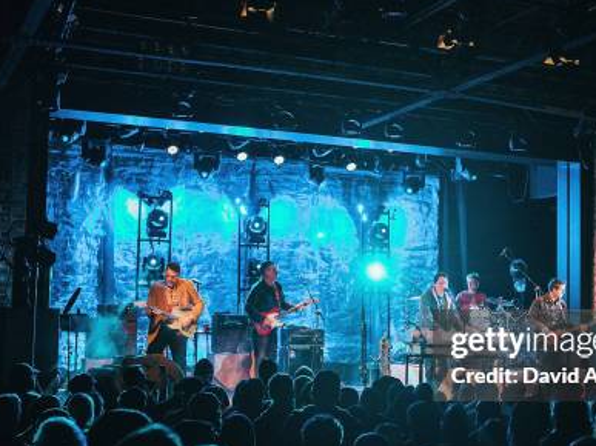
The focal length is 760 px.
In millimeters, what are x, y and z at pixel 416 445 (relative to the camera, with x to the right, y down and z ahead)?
(783, 1473, 4964)

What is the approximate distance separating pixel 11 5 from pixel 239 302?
8.96 meters

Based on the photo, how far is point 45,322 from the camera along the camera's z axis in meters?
10.1

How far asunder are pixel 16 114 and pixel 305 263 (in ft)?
26.2

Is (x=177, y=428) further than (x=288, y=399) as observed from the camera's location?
No

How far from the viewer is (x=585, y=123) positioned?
1312 centimetres

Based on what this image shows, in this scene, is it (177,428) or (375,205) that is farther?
(375,205)

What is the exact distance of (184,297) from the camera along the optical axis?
11502 mm

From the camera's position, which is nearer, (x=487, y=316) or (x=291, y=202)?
(x=487, y=316)

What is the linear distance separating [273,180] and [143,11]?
23.9 ft

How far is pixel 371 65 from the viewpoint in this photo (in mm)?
10275

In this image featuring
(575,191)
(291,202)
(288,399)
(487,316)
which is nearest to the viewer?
(288,399)

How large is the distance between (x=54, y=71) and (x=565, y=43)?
20.8 ft

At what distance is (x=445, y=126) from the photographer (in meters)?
13.6

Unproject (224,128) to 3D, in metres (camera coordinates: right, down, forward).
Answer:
(-1.16, -1.49, 12.19)

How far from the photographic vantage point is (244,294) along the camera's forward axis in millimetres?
16535

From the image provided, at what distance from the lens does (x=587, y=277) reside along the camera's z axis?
549 inches

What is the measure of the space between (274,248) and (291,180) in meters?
1.58

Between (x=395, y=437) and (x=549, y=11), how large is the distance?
739 cm

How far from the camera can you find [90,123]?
13963mm

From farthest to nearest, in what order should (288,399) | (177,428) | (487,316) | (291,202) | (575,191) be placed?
1. (291,202)
2. (575,191)
3. (487,316)
4. (288,399)
5. (177,428)

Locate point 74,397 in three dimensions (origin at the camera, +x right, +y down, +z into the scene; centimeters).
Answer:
(-150, 118, 521)

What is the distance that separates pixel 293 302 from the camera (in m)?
17.0
